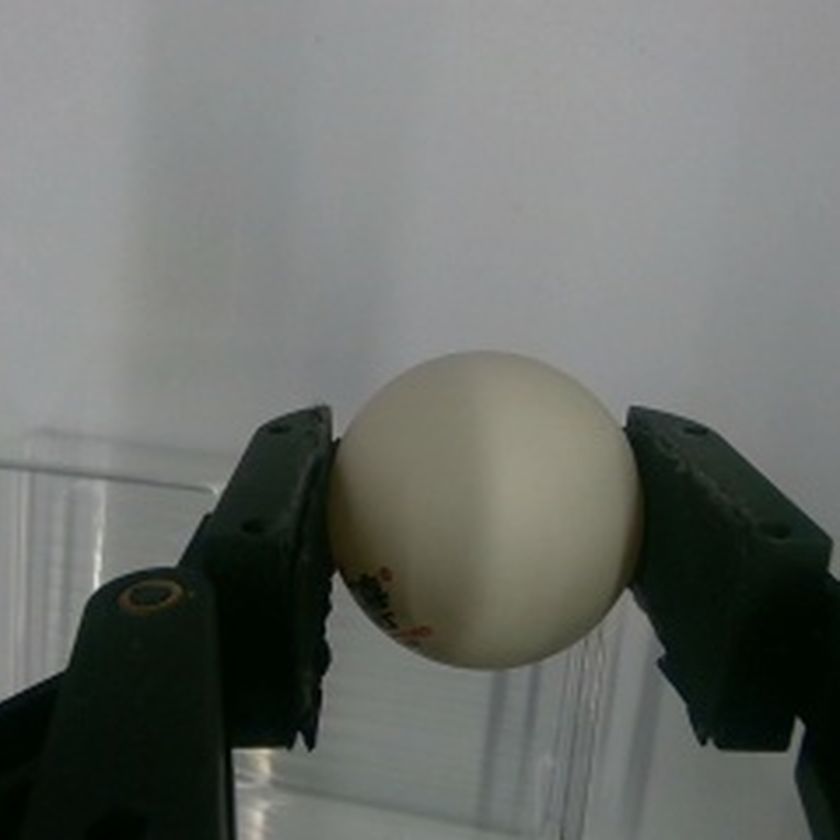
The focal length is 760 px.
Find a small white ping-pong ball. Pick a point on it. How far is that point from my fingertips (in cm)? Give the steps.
Where the fingertips would meet: pixel (477, 470), depth ≈ 11.4 cm
Small white ping-pong ball: pixel (481, 516), depth ≈ 7.4 cm
Ahead = object depth − fingertip depth = 7.4 − 11.4 = -4.0 cm
Right of the fingertips ≈ -0.3 cm
Down from the fingertips ≈ 0.2 cm
Total distance = √(ahead² + right² + down²) = √((-4.0)² + (-0.3)² + 0.2²) = 4.0 cm
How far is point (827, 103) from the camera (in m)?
0.276
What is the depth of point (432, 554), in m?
0.075
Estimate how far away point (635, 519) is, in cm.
8.2
